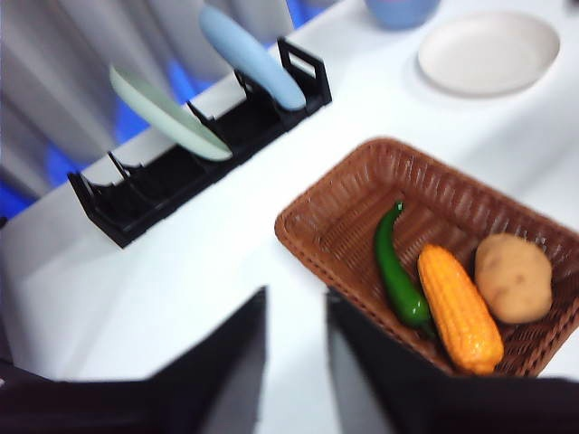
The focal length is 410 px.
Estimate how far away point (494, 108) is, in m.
0.576
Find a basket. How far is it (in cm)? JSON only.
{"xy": [363, 191], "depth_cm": 52.9}
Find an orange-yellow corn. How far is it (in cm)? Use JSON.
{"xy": [460, 306], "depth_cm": 37.1}
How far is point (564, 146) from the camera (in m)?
0.510
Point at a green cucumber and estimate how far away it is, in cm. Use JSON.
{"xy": [395, 272], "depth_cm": 42.5}
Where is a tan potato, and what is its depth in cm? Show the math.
Pixel: (514, 276)
Opposite edges: (513, 235), (513, 324)
Span in pixels = 324 − 235 = 89 px
True span ≈ 8.3 cm
Distance from the camera = focal length × true span / span in pixels = 410 × 8.3 / 89 = 38.2 cm
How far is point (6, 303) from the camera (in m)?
0.593
